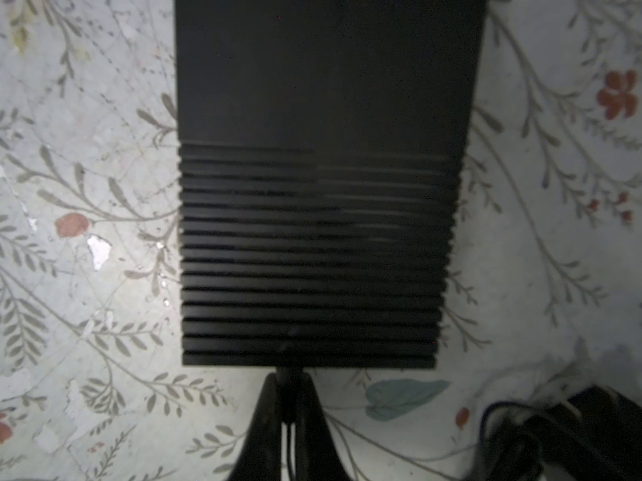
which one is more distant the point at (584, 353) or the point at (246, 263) The point at (584, 353).
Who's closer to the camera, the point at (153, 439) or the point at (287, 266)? The point at (287, 266).
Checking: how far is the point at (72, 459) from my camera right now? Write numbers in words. Nine centimetres.
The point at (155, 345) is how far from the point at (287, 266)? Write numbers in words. Six centimetres.
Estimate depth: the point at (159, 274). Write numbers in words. Nine centimetres.
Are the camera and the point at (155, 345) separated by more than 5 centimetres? Yes.
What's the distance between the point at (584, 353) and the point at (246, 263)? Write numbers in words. Thirteen centimetres.
